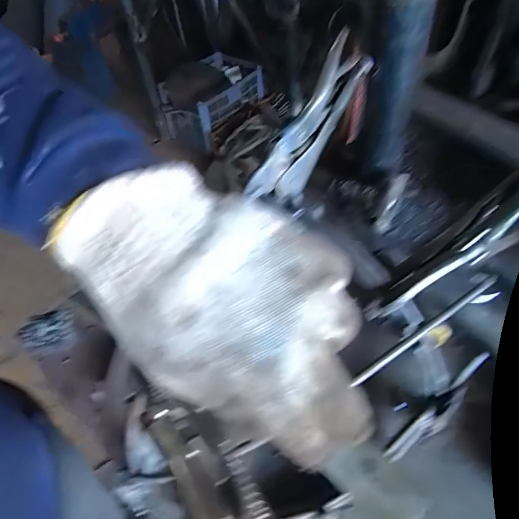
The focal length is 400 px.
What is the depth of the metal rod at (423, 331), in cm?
24.3
